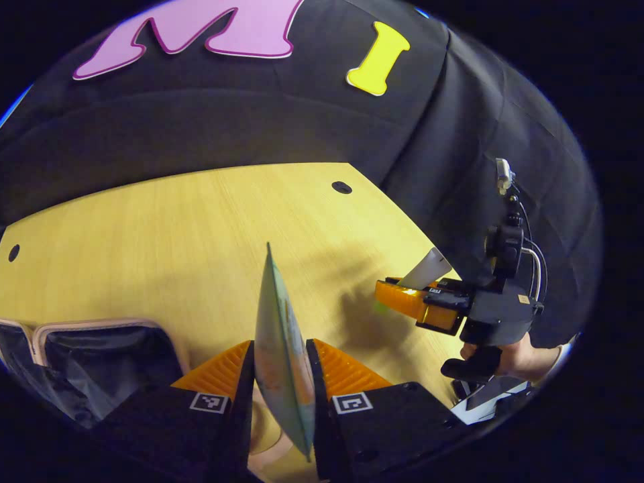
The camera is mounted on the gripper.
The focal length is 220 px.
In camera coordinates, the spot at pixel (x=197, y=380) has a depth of 6.9 cm.
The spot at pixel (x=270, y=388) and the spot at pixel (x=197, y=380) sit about 3.8 cm from each other.
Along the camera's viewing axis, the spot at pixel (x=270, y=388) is 8.6 cm out.
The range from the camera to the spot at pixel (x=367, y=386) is 7.6 cm.
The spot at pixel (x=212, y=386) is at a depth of 6.8 cm.
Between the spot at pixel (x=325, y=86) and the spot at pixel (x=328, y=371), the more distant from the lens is the spot at pixel (x=325, y=86).
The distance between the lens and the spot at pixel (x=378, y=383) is 7.8 cm.
